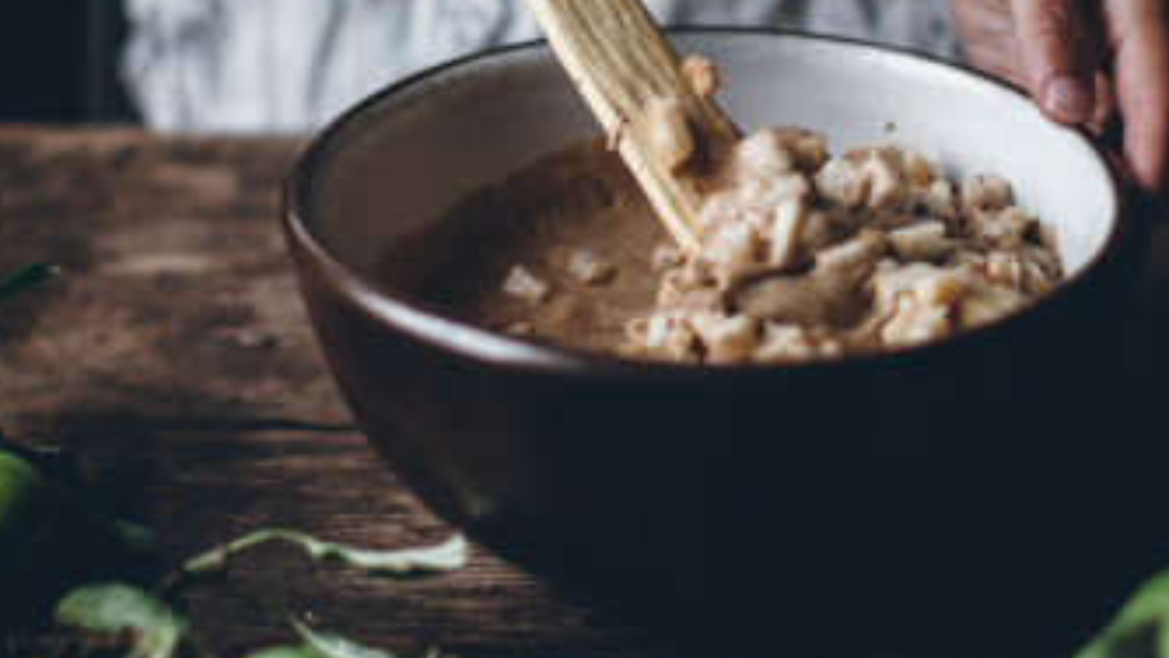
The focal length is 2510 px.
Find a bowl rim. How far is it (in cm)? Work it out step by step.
Position in the image: (645, 365)
Endpoints: (295, 246), (1135, 239)
Size in the image = sqrt((1135 - 295)^2 + (246 - 239)^2) = 840 px
Physical size: about 24.7 cm
Distance = focal length * physical size / size in the image = 2510 * 24.7 / 840 = 73.8 cm
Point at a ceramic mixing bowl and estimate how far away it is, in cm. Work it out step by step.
Position in the image: (712, 428)
Endpoints: (306, 302), (1104, 372)
Size in the image = sqrt((1104 - 306)^2 + (372 - 302)^2) = 801 px
Physical size: about 24.2 cm
Distance = focal length * physical size / size in the image = 2510 * 24.2 / 801 = 75.8 cm
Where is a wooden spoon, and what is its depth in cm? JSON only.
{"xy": [607, 43], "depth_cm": 89.1}
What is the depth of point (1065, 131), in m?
0.878
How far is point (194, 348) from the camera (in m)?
0.991
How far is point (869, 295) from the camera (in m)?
0.827
